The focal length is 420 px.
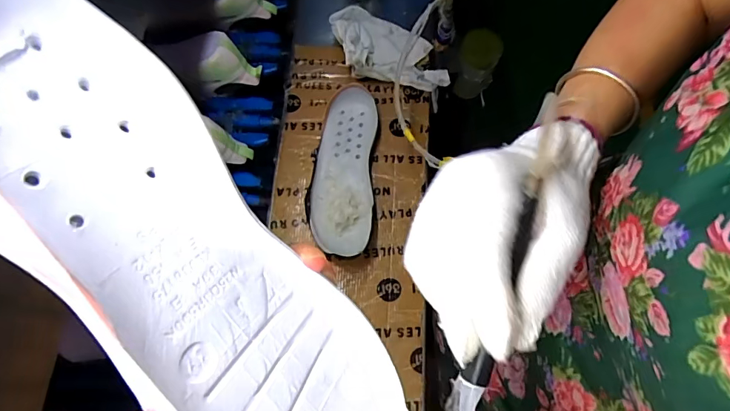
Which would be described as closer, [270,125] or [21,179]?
[21,179]

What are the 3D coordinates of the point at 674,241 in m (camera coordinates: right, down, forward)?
(0.139, 0.016, 0.190)

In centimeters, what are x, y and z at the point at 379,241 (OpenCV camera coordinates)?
(2.2, 5.3, 61.3)

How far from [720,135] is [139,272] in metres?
0.25

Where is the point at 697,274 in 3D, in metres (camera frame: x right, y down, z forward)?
(0.138, 0.029, 0.175)

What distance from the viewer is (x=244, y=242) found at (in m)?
0.20

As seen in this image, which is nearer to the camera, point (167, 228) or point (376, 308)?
point (167, 228)

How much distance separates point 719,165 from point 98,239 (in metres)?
0.26

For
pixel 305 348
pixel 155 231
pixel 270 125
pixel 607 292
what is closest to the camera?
pixel 155 231

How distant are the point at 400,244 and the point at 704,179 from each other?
0.44 m

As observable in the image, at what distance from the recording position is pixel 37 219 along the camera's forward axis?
14.7 centimetres

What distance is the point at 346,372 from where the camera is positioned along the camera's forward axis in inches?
9.25

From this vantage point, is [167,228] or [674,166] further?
[674,166]

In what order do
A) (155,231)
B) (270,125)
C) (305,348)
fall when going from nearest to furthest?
(155,231), (305,348), (270,125)

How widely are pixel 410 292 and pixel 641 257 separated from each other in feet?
1.30

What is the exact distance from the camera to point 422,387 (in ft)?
1.81

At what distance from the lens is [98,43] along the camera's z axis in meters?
0.17

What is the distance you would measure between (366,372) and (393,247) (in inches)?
14.69

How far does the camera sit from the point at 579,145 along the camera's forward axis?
10.16 inches

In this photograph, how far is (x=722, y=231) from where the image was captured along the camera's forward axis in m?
0.16

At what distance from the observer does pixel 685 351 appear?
0.18 meters

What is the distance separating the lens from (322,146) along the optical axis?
637mm

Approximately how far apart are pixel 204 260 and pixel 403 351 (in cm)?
43.3
